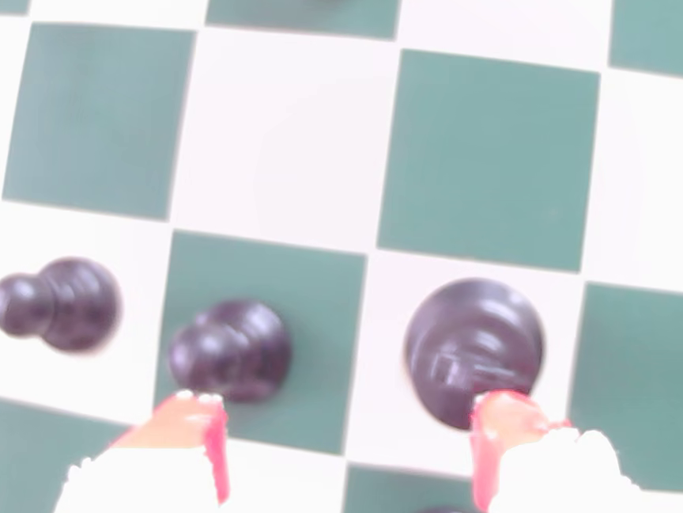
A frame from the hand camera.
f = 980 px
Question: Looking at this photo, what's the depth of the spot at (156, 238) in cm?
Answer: 17.8

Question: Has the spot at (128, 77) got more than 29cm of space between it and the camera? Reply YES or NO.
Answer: NO

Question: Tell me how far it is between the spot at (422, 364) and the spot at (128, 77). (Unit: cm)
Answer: 9.1

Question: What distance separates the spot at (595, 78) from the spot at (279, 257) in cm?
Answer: 6.5

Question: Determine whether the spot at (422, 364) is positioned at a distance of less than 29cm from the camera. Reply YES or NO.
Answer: YES

